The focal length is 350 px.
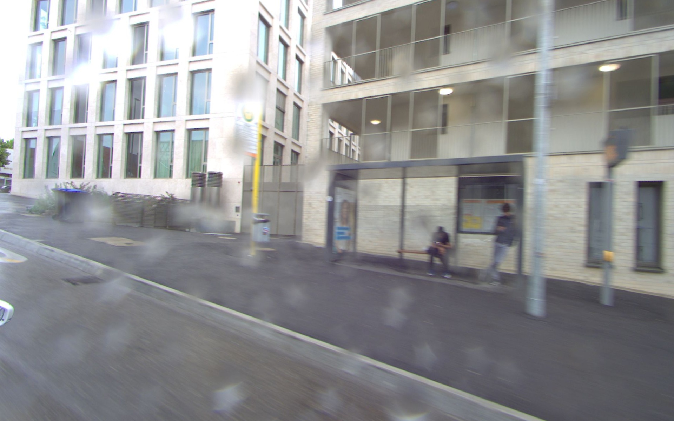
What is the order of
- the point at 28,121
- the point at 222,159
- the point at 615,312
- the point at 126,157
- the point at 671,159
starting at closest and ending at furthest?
the point at 615,312
the point at 671,159
the point at 222,159
the point at 126,157
the point at 28,121

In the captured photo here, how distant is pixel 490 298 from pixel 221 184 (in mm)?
17869

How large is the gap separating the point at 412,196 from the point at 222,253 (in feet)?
20.5

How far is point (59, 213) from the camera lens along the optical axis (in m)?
11.7

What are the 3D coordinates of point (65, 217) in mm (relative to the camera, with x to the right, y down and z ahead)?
(-8889, -71, 11292)

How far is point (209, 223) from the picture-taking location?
62.4 ft

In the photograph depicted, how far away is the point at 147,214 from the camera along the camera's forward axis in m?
14.6

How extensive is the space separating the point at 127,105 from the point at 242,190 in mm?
11650

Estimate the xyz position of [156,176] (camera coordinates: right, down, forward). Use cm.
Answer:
(-1268, -293, 2412)

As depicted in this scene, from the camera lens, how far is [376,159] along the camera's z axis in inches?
479

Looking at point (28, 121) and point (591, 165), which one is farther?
point (28, 121)

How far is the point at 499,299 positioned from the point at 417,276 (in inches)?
84.6

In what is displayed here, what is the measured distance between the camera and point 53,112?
91.2 ft

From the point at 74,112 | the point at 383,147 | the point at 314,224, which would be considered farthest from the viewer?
the point at 74,112

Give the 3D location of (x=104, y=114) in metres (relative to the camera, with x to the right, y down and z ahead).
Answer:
(-17.63, -7.68, 26.13)

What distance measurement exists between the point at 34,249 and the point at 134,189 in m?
18.6

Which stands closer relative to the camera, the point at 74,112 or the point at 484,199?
the point at 484,199

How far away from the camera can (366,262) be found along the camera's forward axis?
987 centimetres

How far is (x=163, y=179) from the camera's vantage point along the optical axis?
919 inches

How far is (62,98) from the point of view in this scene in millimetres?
27084

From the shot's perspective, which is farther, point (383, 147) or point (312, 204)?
point (312, 204)

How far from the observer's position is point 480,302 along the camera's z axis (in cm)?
610

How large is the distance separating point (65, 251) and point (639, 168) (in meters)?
13.4
